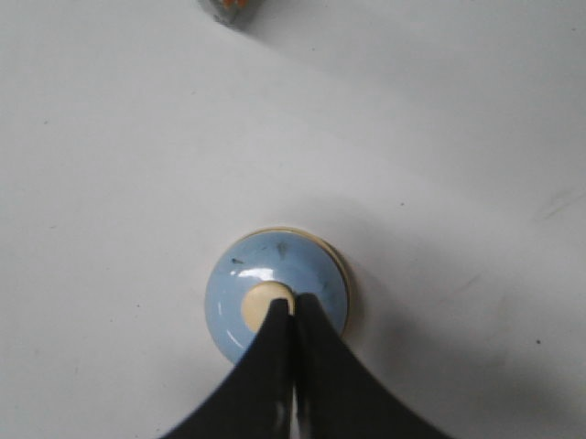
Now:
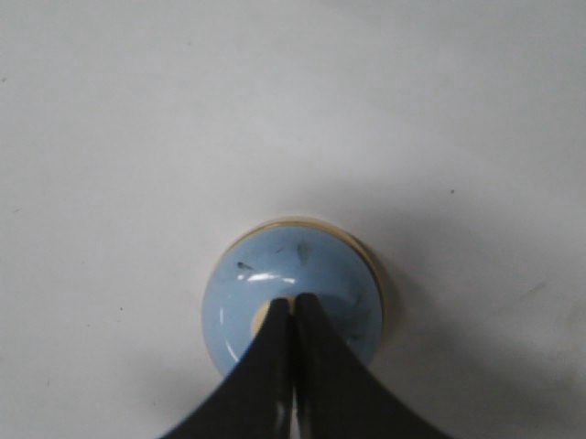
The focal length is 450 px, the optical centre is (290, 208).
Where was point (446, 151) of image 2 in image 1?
[397, 173]
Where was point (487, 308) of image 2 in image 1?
[434, 298]
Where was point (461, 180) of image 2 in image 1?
[410, 195]
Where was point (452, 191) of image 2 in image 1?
[403, 204]
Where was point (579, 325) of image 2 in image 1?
[508, 310]
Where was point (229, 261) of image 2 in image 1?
[225, 259]
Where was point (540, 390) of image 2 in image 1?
[480, 364]
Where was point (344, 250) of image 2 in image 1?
[315, 248]
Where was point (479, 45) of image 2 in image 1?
[420, 90]
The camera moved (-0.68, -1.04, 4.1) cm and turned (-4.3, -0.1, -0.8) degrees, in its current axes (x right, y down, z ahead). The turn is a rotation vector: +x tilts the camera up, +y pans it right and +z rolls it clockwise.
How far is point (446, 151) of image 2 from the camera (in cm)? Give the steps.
In image 1: (397, 173)
Lens distortion: small
Corrected for the turn = (397, 173) rotated by (4.3, 0.1, 0.8) degrees = (399, 140)
Disparity in x = 399 - 446 = -47 px
Pixels from centre = 399 - 290 = 109 px
Depth = (focal length · move right - pixels from centre · move ahead) / disparity = (450 · (-0.68) - 109 · 4.1) / (-47) = (-306 - 446.9) / (-47) = -752.9 / (-47) = 16.0 cm
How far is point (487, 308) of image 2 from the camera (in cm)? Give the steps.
In image 1: (434, 298)
Lens distortion: small
Corrected for the turn = (434, 298) rotated by (4.3, 0.1, 0.8) degrees = (432, 265)
Disparity in x = 432 - 487 = -55 px
Pixels from centre = 432 - 290 = 142 px
Depth = (focal length · move right - pixels from centre · move ahead) / disparity = (450 · (-0.68) - 142 · 4.1) / (-55) = (-306 - 582.2) / (-55) = -888.2 / (-55) = 16.1 cm
